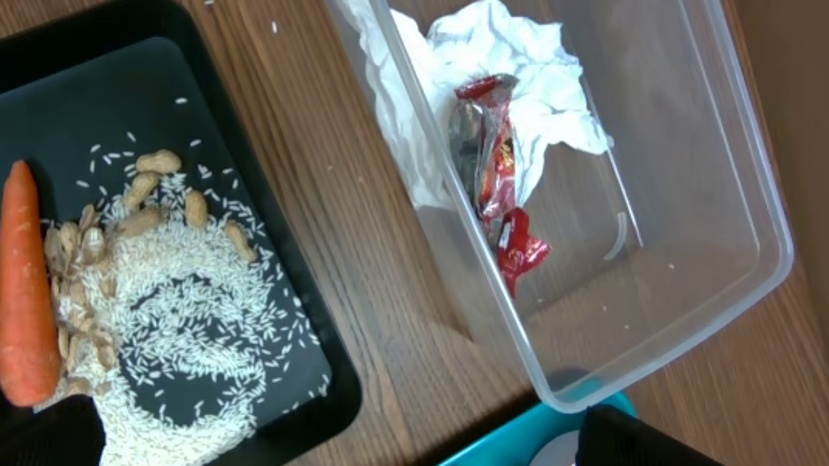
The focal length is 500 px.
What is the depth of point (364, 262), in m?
0.34
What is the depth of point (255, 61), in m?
0.32
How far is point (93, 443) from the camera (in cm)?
9.3
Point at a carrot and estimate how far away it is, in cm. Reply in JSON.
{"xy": [28, 361], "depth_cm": 26.9}
